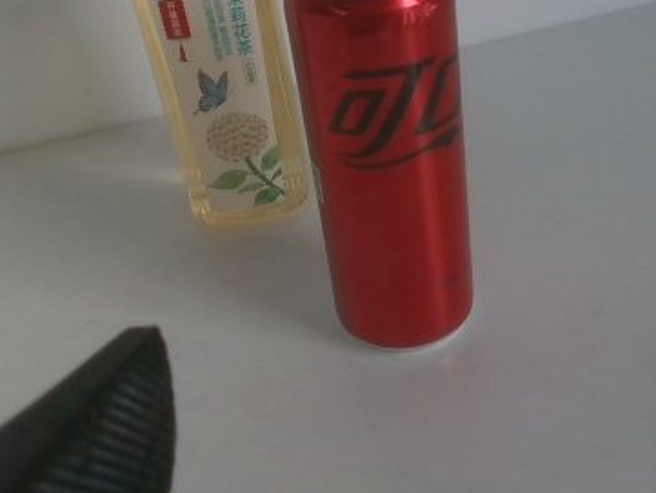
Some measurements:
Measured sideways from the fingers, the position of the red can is 10 millimetres to the left.
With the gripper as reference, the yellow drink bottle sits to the left.
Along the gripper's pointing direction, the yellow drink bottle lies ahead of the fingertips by 254 millimetres.
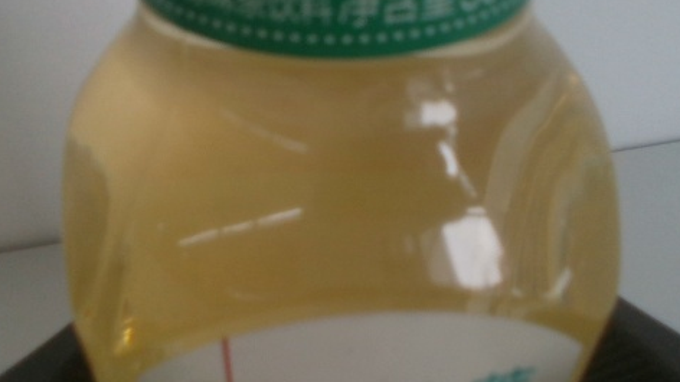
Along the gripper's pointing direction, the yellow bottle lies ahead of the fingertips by 131 millimetres.
